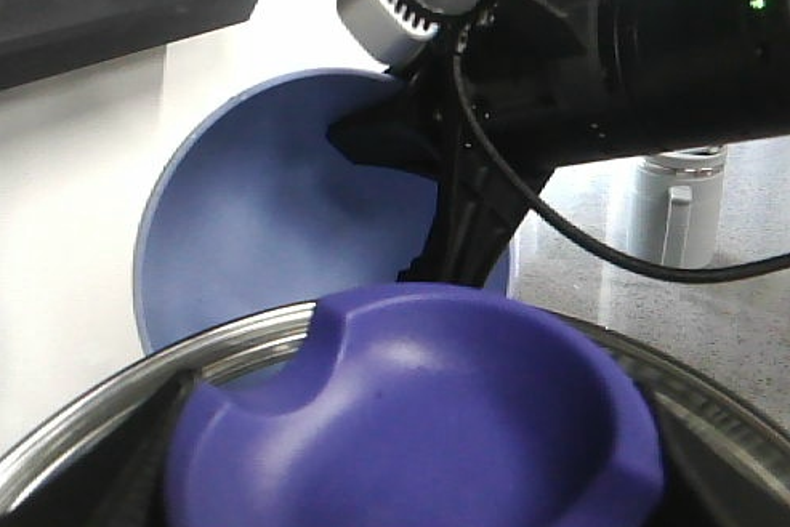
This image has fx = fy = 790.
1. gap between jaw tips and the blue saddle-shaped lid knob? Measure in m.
0.020m
